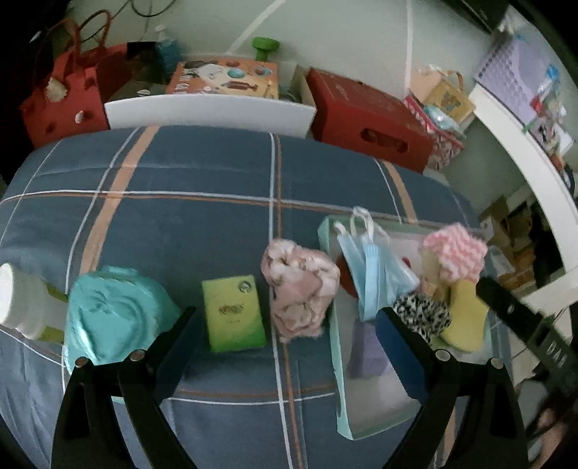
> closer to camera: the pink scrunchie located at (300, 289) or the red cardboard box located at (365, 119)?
the pink scrunchie
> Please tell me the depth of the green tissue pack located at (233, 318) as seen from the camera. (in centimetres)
17 centimeters
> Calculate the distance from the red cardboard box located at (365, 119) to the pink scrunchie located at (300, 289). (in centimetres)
42 centimeters
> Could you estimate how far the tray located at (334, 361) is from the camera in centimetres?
19 centimeters
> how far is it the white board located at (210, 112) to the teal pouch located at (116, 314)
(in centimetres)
35 centimeters
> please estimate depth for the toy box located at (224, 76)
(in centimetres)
35 centimeters
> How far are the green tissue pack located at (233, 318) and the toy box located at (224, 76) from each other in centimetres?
46 centimeters
